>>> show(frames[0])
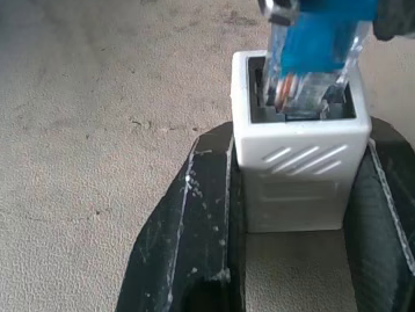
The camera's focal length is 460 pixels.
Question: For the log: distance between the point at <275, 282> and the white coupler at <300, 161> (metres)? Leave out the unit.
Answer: 0.022

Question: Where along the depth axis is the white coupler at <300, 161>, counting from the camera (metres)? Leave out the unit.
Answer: 0.077

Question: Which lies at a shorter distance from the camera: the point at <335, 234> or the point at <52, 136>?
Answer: point at <335, 234>

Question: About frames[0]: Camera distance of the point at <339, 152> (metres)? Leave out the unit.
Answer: 0.074

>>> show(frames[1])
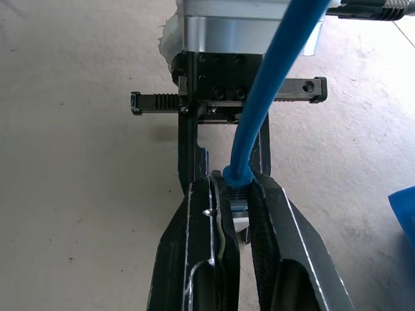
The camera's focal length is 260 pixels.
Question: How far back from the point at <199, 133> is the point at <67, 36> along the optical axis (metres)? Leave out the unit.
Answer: 0.045

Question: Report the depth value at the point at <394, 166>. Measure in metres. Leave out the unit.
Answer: 0.162

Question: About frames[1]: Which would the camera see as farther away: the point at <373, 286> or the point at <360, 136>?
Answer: point at <360, 136>

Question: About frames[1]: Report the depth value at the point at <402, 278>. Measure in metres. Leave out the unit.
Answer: 0.132

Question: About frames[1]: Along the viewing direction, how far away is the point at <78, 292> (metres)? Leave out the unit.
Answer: 0.121

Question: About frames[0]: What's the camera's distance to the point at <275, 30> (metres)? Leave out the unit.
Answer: 0.063

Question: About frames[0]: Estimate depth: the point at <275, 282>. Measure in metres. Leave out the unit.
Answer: 0.082

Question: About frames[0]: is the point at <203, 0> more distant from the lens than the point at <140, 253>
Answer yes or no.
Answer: yes

